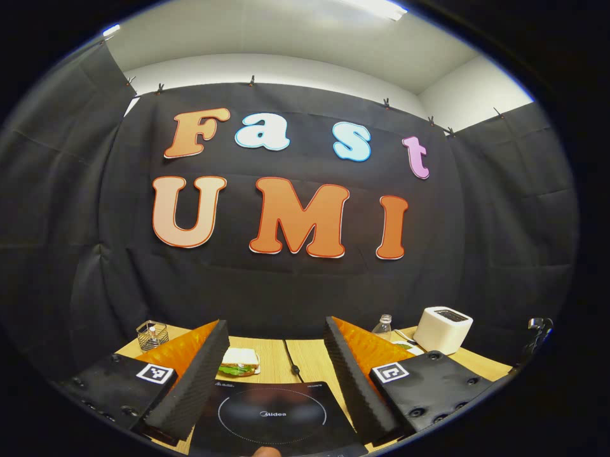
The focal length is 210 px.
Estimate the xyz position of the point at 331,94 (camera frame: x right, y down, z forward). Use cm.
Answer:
(18.0, -81.4, 85.9)

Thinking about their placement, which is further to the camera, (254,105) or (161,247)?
(254,105)

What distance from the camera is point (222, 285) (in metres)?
0.65

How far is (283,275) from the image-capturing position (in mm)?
682

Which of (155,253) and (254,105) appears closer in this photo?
(155,253)

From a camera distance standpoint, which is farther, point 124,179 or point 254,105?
point 254,105

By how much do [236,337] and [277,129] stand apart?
94.2 centimetres

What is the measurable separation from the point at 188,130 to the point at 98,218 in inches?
22.88

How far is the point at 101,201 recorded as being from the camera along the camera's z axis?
483mm

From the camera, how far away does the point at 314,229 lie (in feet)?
2.33

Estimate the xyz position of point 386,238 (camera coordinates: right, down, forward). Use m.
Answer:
(0.322, 0.043, 0.756)

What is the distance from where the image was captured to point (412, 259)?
77.8cm

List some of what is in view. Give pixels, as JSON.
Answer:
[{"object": "induction cooktop", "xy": [272, 416]}]

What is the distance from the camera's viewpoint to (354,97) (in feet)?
2.91

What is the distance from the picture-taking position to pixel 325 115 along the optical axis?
821 millimetres

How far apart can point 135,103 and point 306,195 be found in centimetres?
120.9

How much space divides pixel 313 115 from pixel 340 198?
474 mm

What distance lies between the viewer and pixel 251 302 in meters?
0.67
